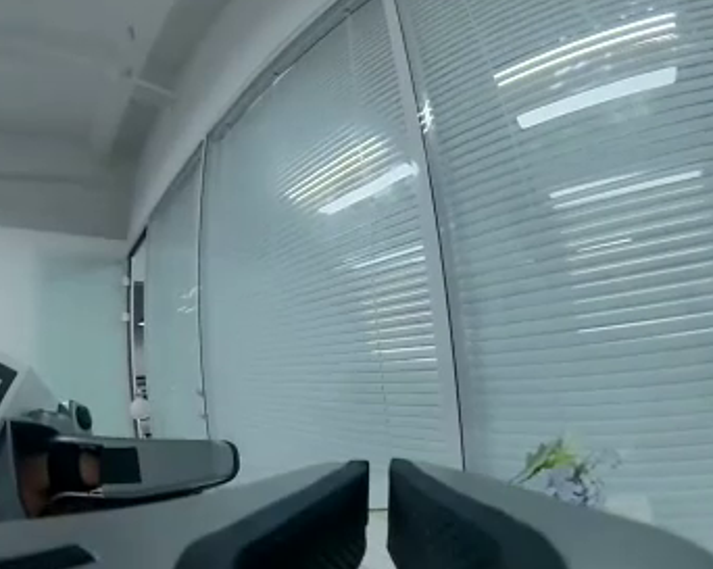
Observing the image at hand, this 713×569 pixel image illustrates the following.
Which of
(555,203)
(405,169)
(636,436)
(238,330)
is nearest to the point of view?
(636,436)

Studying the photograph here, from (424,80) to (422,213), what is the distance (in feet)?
1.025

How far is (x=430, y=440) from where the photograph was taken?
1.725 feet

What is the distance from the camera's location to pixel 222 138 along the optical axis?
132.2 centimetres

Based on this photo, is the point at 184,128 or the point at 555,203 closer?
the point at 555,203

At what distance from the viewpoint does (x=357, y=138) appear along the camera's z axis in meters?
0.733

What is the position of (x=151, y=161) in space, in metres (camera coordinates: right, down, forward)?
(-1.716, -1.042, 2.326)

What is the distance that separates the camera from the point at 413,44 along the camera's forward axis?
2.109 ft

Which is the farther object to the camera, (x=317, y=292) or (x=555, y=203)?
(x=317, y=292)

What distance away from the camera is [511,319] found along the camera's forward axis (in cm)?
46.0

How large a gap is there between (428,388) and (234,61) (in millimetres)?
1677

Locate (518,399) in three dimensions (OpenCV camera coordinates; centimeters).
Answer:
(25.2, 17.8, 43.7)

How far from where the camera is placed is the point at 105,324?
2.505m

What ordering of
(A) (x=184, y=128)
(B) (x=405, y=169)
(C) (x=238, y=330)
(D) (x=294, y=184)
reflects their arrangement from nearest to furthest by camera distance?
1. (B) (x=405, y=169)
2. (D) (x=294, y=184)
3. (C) (x=238, y=330)
4. (A) (x=184, y=128)

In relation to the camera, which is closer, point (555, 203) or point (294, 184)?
point (555, 203)

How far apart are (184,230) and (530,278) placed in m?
1.579

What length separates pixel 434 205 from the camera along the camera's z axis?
1.872 feet

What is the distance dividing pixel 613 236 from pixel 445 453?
0.447 metres

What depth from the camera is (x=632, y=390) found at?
328 millimetres

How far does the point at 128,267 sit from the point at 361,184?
3015 millimetres

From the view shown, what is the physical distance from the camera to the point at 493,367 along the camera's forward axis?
0.471 metres

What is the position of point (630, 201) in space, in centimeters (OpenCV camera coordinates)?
(38.5, -12.5, 35.2)

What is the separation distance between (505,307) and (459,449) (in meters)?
0.253
